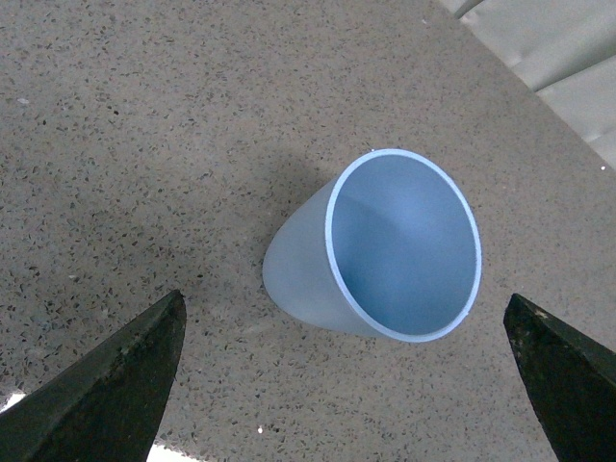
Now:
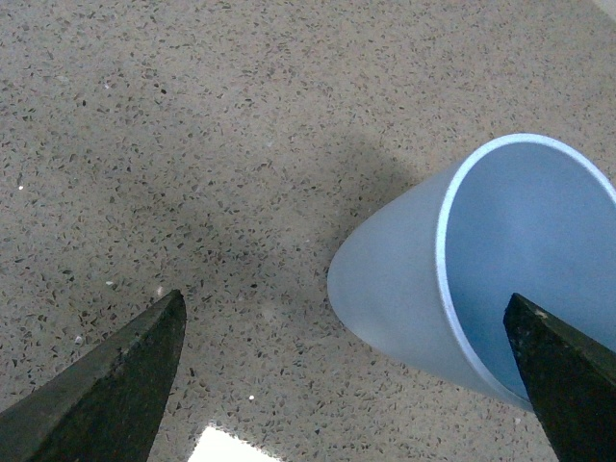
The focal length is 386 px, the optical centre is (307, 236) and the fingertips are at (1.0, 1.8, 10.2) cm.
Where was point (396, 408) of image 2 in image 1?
[323, 374]
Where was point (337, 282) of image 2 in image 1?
[270, 271]
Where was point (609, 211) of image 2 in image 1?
[460, 204]
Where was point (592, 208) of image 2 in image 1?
[448, 202]
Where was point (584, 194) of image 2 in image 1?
[441, 193]
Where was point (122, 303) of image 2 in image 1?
[84, 293]
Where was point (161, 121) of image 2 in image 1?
[114, 138]
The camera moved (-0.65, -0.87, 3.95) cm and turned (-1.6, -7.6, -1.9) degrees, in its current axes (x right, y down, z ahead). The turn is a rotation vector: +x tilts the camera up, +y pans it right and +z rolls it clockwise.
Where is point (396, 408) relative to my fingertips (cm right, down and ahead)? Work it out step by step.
Match in image 1: (323, 374)
Lens distortion: small
Corrected for the turn = (323, 374) rotated by (1.6, 7.6, 1.9) degrees = (370, 365)
Parallax in y = 365 - 408 = -43 px
Pixels from centre = 365 - 236 = 129 px
Depth = (focal length * move down - pixels from centre * move ahead) / parallax = (386 * (-0.87) - 129 * 3.95) / (-43) = (-335.82 - 509.55) / (-43) = -845.37 / (-43) = 19.7 cm
Right of the camera = (x - centre x) * depth / focal length = (396 - 307) * 19.7 / 386 = 4.5 cm
Down from the camera = (y - centre y) * depth / focal length = (408 - 236) * 19.7 / 386 = 8.8 cm
From the fingertips = (right, down, depth) - fingertips = (4.5, 8.8, 19.7) - (1.0, 1.8, 10.2) = (3.5, 7.0, 9.5) cm
If I closed now, would that point be between the fingertips? no
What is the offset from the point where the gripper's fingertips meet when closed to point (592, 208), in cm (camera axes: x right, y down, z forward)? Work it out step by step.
Match in image 1: (448, 202)
Lens distortion: small
Corrected for the turn = (448, 202) rotated by (1.6, 7.6, 1.9) degrees = (511, 195)
Parallax in x = 511 - 592 = -81 px
Pixels from centre = 511 - 307 = 204 px
Depth = (focal length * move right - pixels from centre * move ahead) / parallax = (386 * (-0.65) - 204 * 3.95) / (-81) = (-250.9 - 805.8) / (-81) = -1056.7 / (-81) = 13.0 cm
Right of the camera = (x - centre x) * depth / focal length = (592 - 307) * 13.0 / 386 = 9.6 cm
Down from the camera = (y - centre y) * depth / focal length = (208 - 236) * 13.0 / 386 = -0.9 cm
From the fingertips = (right, down, depth) - fingertips = (9.6, -0.9, 13.0) - (1.0, 1.8, 10.2) = (8.6, -2.7, 2.8) cm
If I closed now, would that point be between the fingertips? no
